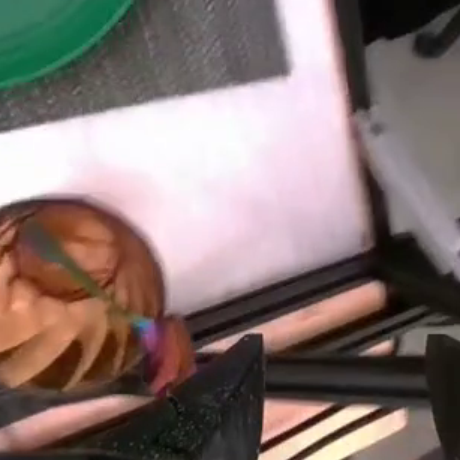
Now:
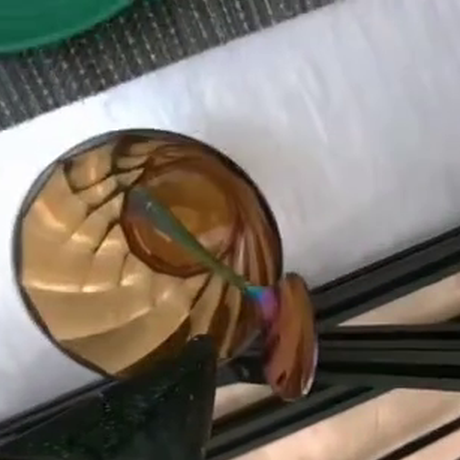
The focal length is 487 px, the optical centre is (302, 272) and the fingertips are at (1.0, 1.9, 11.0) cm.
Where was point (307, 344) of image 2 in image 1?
[186, 365]
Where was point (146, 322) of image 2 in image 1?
[37, 342]
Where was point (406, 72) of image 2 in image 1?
[267, 148]
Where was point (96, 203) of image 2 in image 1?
out of view
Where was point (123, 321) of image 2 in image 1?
[17, 341]
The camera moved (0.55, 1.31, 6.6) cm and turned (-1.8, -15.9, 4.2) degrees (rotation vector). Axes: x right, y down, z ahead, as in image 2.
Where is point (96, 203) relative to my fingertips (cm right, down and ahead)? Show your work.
In image 1: out of view, so can't triangulate
Estimated depth ≈ 15.9 cm
Right of the camera = (x − centre x) × depth ÷ focal length = (96 − 302) × 15.9 ÷ 487 = -6.7 cm
Down from the camera = (y − centre y) × depth ÷ focal length = (203 − 272) × 15.9 ÷ 487 = -2.3 cm
Offset = (right, down, depth) − fingertips = (-6.7, -2.3, 15.9) − (1.0, 1.9, 11.0) = (-7.7, -4.2, 4.9) cm
Would the fingertips close on that exact spot? no
